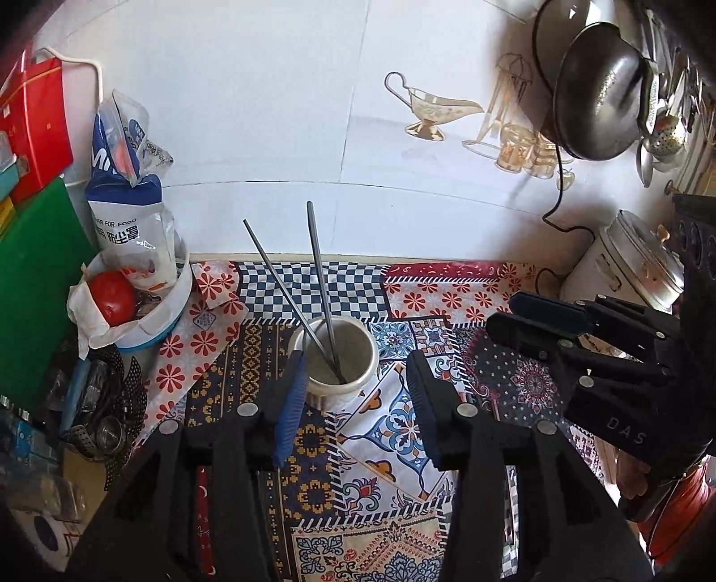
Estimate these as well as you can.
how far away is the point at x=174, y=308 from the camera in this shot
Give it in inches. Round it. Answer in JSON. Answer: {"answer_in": 11}
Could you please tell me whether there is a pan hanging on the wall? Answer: Yes, there is.
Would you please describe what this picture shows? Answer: A gripper with dark jaws reaches toward a pale cup holding two thin metallic sticks on a colourful patterned cloth, with bags, a tomato and hanging cookware around it.
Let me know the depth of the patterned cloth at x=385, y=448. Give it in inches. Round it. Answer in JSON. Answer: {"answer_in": 12}
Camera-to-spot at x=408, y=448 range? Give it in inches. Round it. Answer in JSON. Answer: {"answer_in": 12}
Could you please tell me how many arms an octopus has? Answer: An octopus has eight arms.
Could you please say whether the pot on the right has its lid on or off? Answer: The lid is on.
